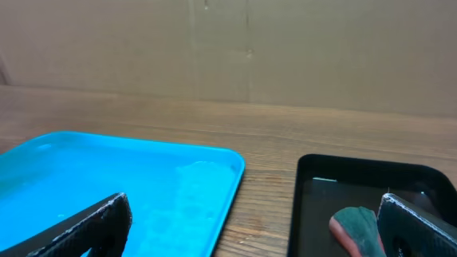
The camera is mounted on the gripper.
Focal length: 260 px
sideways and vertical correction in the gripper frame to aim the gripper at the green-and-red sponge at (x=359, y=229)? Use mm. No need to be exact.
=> 110 millimetres right, 152 millimetres down
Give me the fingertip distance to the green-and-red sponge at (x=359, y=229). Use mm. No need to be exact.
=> 224 millimetres
